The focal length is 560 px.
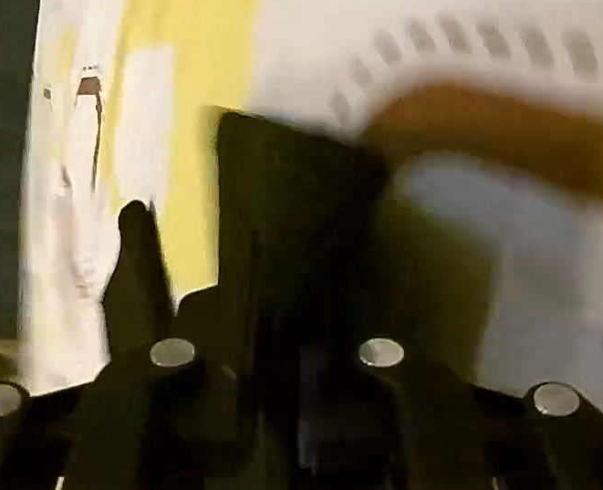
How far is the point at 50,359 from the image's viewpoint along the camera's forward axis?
656 mm

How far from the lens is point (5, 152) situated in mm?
2703

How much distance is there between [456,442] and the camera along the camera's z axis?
0.071 metres

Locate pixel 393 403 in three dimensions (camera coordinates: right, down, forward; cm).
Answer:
(1.4, 2.4, 8.2)

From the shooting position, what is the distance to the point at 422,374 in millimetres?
86

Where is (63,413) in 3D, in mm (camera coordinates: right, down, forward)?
(-36, 28, 80)

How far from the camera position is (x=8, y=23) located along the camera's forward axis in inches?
98.26

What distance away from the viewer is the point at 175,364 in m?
0.085

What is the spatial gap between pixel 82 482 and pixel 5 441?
15 millimetres

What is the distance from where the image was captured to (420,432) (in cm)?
7.4

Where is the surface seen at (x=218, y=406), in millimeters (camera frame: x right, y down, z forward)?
(-12, 25, 83)

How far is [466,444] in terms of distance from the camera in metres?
0.071

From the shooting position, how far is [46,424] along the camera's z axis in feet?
0.255
